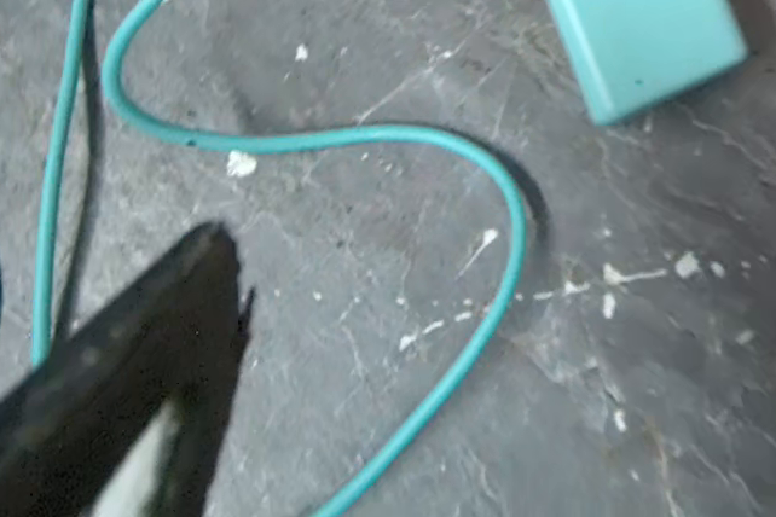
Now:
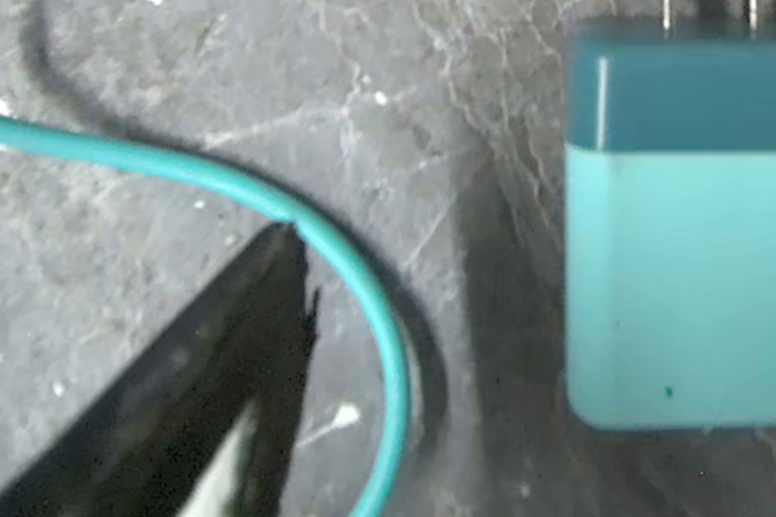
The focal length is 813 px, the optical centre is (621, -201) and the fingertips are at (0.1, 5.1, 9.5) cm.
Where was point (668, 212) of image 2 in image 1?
out of view
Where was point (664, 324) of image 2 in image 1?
[622, 48]
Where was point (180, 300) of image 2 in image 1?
[371, 213]
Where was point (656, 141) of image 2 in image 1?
out of view
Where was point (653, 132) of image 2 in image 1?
out of view
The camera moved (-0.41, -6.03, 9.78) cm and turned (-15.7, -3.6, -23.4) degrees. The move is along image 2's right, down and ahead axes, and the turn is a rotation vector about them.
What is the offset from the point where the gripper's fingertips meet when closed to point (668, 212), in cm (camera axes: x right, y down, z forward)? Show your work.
In image 1: out of view, so can't triangulate
Depth by eye ≈ 9.9 cm
Right of the camera ≈ 0.6 cm
Down from the camera ≈ 4.7 cm
From the fingertips = (right, down, depth) - fingertips = (0.6, 4.7, 9.9) - (0.1, 5.1, 9.5) = (0.5, -0.4, 0.4) cm
Would the fingertips close on that exact spot? maybe
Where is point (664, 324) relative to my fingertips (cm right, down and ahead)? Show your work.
In image 1: (622, 48)
Lens distortion: small
Without the rotation = (622, 48) rotated by (15.7, 3.6, 23.4) degrees = (620, -185)
Disparity in y = -185 - 324 = -509 px
Pixels from centre = -185 - (-201) = 16 px
Depth = (focal length × move down - pixels from centre × move ahead) / disparity = (813 × (-6.03) - 16 × 9.78) / (-509) = (-4902.39 - 156.48) / (-509) = -5058.87 / (-509) = 9.9 cm
Right of the camera ≈ 0.5 cm
Down from the camera ≈ 6.0 cm
From the fingertips = (right, down, depth) - fingertips = (0.5, 6.0, 9.9) - (0.1, 5.1, 9.5) = (0.4, 0.9, 0.4) cm
Would the fingertips close on that exact spot? maybe
